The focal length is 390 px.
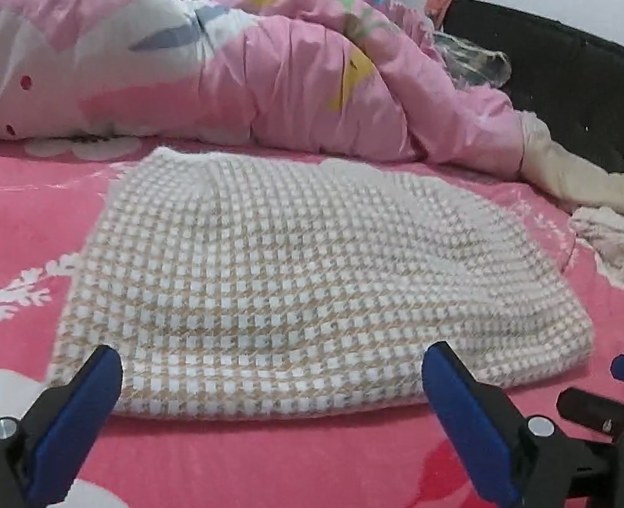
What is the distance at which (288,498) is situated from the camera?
0.624ft

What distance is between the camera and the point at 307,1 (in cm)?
53.3

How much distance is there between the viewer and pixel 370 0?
646 mm

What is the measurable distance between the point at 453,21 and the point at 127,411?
1739 millimetres

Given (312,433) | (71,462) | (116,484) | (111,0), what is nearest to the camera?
(71,462)

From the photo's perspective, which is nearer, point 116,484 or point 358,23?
point 116,484

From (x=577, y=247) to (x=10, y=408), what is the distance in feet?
2.326

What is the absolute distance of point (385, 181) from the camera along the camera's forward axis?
1.335 feet

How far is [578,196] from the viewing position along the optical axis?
23.52 inches

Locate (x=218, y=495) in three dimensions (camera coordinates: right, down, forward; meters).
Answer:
(-0.048, 0.135, 0.182)

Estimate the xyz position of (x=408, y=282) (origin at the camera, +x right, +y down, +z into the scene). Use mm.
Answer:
(78, 23, 305)

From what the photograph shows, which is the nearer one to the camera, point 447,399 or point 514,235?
point 447,399

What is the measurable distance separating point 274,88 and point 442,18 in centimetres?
138.6

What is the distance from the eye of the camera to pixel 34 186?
0.378 meters

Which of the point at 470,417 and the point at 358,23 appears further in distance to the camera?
the point at 358,23

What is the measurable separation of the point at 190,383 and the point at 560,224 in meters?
0.629

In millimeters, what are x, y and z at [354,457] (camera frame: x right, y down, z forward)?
(29, 126, 218)

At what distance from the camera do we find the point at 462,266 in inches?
13.81

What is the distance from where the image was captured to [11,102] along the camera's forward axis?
39.2 centimetres

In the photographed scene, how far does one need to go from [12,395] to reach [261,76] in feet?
1.543

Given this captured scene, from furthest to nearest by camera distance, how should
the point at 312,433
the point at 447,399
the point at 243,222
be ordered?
the point at 243,222 > the point at 312,433 > the point at 447,399

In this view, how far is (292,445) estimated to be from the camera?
21.6 cm

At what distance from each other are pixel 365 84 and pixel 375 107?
0.127 feet
